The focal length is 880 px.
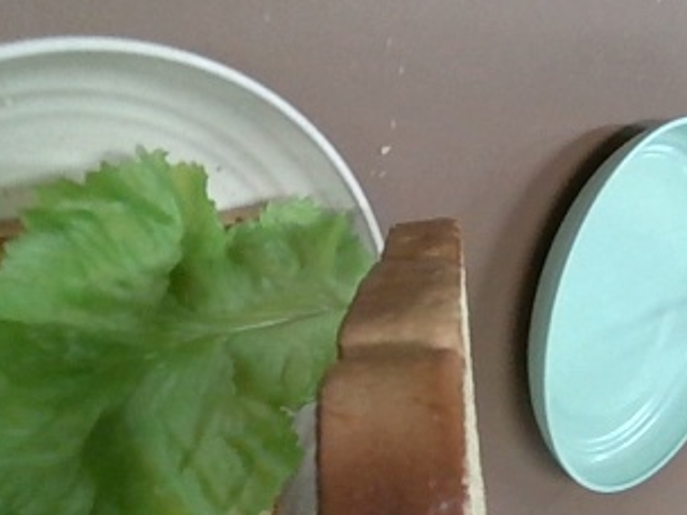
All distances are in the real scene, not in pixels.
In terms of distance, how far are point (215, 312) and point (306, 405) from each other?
6.2 centimetres

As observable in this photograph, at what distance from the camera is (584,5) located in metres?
0.388

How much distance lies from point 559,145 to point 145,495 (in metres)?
0.243

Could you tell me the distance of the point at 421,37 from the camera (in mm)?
332

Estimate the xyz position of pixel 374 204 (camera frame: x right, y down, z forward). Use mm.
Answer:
(12, -19, 334)

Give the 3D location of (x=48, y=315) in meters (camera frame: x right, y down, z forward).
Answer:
(-0.068, 0.014, 0.218)

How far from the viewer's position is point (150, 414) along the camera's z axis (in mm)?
246

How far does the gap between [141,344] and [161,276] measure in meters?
0.020

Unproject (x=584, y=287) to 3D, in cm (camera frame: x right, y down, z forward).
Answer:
(12.0, 1.5, 42.6)

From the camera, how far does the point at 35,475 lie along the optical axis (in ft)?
0.755

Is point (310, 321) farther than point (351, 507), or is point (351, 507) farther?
point (310, 321)

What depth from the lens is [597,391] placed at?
457 millimetres

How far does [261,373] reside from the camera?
26.7 cm

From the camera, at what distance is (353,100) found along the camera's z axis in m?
0.318

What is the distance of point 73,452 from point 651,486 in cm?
41.6

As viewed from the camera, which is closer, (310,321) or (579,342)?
(310,321)

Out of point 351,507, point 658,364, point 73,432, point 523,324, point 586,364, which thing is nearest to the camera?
point 351,507

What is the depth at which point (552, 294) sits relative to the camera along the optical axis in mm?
383

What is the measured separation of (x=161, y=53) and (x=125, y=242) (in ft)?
0.179

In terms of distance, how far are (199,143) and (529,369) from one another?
0.200m

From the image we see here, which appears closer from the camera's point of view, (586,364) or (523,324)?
(523,324)

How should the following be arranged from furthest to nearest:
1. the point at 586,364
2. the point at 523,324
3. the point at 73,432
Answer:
the point at 586,364 > the point at 523,324 > the point at 73,432

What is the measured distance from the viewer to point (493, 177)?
1.223ft
